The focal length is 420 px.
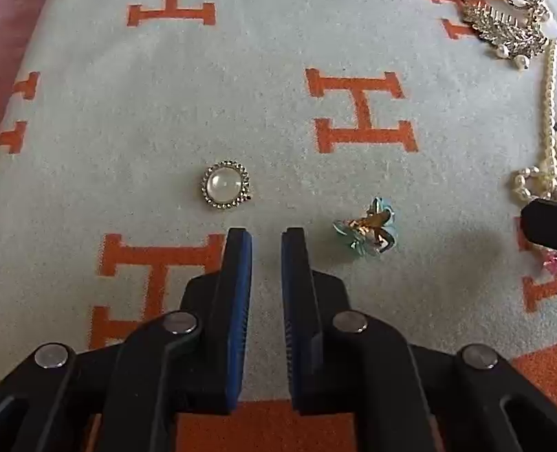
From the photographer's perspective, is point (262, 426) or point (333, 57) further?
point (333, 57)

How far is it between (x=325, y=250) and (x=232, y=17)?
0.123 meters

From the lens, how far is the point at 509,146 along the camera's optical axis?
7.22 inches

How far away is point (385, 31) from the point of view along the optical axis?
0.650 ft

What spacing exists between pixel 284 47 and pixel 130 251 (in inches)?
4.63

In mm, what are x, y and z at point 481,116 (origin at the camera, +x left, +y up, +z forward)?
(-101, 50, 187)

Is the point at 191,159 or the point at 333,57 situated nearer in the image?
the point at 191,159

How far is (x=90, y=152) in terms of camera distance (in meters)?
0.161

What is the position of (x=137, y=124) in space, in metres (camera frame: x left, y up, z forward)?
(0.059, 0.041, 0.167)

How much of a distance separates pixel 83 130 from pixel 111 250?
55 mm

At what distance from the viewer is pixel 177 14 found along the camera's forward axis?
7.40 inches

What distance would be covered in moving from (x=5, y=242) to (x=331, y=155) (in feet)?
0.456

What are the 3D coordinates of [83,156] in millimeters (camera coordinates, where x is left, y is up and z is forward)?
(80, 26, 160)

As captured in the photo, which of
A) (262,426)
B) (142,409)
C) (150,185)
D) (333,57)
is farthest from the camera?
(333,57)

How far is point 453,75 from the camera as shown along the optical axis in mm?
193

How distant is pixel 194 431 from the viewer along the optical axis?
135 millimetres

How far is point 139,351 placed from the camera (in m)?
0.077

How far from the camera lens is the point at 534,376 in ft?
0.491

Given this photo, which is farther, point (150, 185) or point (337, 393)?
point (150, 185)

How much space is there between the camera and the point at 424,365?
0.257 ft

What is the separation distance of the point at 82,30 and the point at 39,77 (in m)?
0.034

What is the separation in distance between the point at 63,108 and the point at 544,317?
0.232 meters

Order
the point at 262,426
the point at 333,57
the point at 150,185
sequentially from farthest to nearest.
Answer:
the point at 333,57, the point at 150,185, the point at 262,426
